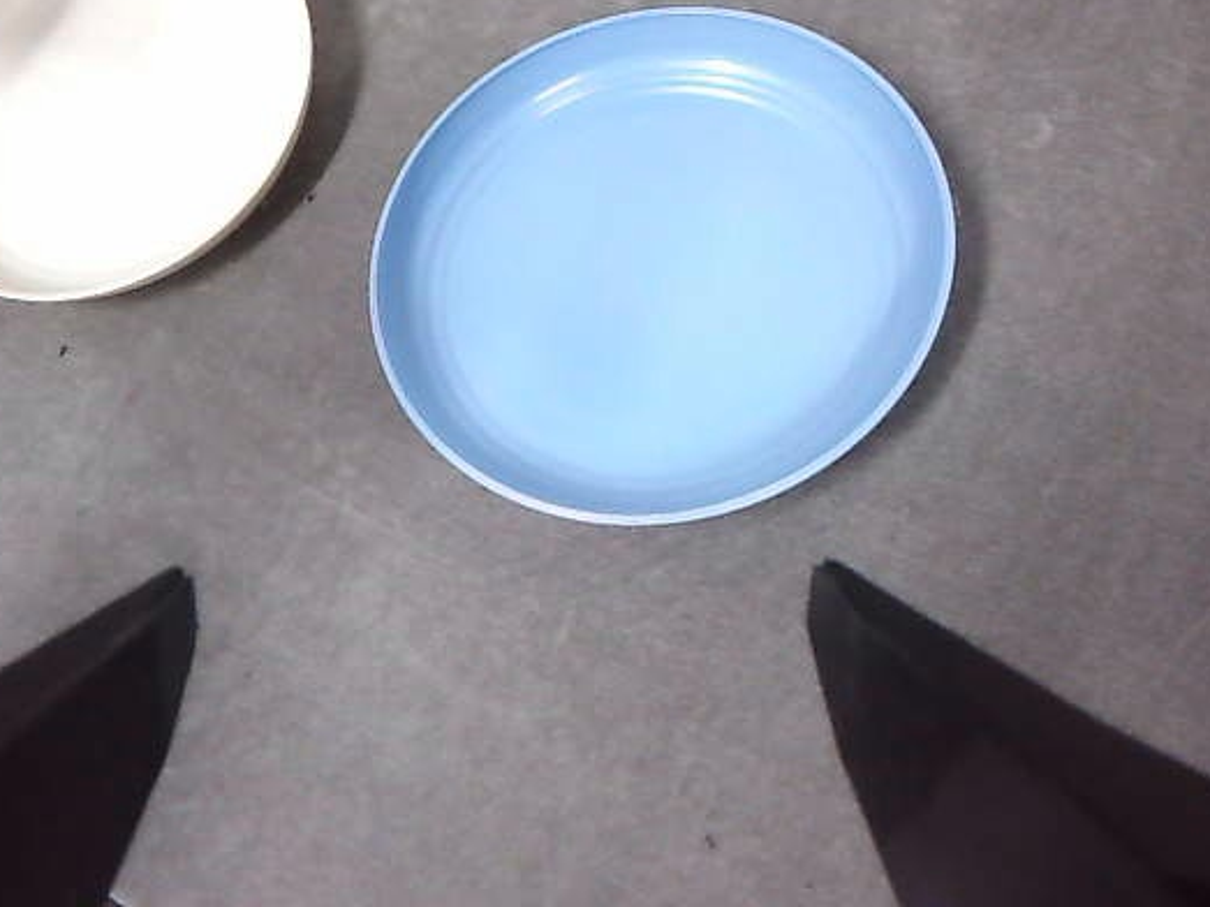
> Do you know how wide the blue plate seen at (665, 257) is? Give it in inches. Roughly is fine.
8 in
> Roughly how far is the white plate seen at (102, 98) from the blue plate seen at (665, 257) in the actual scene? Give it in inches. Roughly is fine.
11 in
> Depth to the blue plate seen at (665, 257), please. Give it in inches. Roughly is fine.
15 in
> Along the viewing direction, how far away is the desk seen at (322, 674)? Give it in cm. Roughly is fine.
35 cm
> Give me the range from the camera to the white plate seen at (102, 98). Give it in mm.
489 mm
